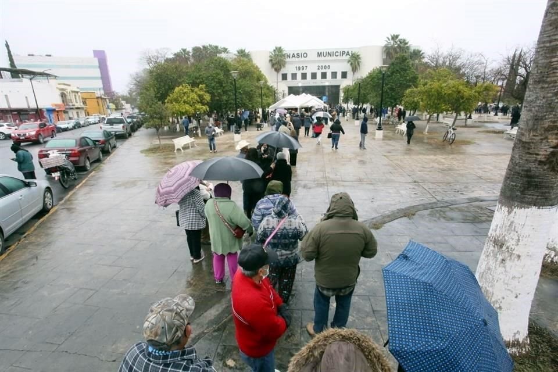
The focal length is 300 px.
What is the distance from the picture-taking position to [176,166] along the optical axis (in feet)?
16.4

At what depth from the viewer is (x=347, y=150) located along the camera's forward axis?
1523cm

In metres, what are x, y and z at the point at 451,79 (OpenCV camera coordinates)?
(12.26, -7.59, 21.66)

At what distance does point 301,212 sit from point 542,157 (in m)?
5.01

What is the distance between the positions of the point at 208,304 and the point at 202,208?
57.1 inches

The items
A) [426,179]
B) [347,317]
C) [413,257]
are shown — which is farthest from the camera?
[426,179]

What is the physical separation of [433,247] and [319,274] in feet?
11.1

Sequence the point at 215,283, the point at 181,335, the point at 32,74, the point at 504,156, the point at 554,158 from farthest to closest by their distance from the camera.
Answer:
1. the point at 32,74
2. the point at 504,156
3. the point at 215,283
4. the point at 554,158
5. the point at 181,335

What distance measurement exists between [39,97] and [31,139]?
1446 inches

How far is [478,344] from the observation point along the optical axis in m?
1.67

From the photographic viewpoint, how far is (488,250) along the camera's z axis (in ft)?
10.5

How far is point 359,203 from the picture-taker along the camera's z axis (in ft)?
25.7

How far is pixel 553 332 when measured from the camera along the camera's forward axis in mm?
3398

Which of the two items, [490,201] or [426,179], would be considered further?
[426,179]

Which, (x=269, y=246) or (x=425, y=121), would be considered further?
(x=425, y=121)

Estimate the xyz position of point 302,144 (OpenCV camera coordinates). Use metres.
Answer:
(1.32, -2.33, 17.09)

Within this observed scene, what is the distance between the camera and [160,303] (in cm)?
176

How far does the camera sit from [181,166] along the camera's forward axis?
4.87 meters

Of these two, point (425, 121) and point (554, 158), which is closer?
point (554, 158)

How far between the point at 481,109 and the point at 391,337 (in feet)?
166

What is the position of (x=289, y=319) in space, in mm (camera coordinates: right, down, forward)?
(86, 1072, 2445)

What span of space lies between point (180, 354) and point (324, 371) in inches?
33.5

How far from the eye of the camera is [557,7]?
2559 mm
